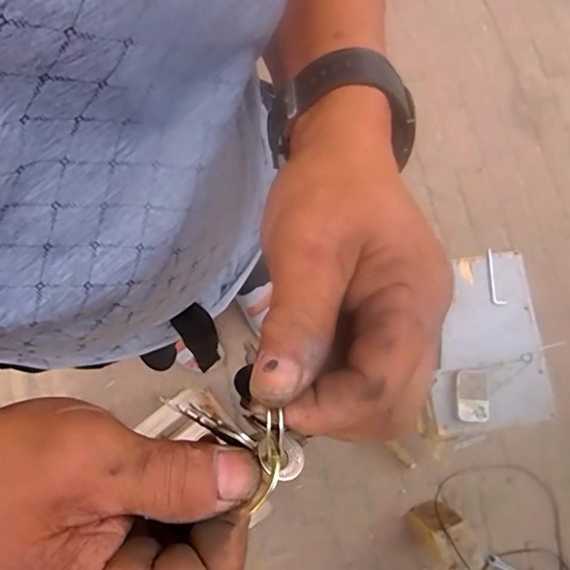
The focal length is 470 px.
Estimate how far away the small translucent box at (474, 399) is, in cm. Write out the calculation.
Edge pixels: (470, 370), (472, 423)
Physical span ≈ 9.8 cm
Span in pixels = √((472 - 470)² + (423 - 370)²) = 53 px
Depth = focal length × physical span / span in pixels = 470 × 9.8 / 53 = 86.9 cm
